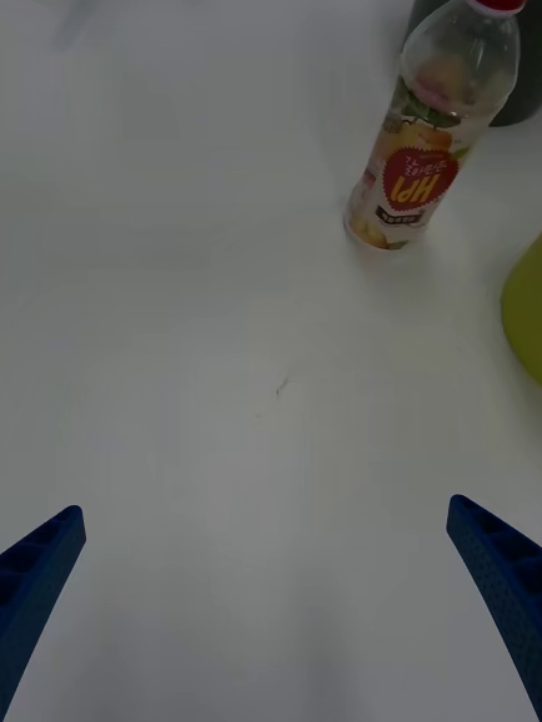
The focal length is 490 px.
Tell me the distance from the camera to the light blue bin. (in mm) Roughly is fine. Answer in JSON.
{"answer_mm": null}
Locate the bottle with one point. Answer in JSON.
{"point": [433, 124]}
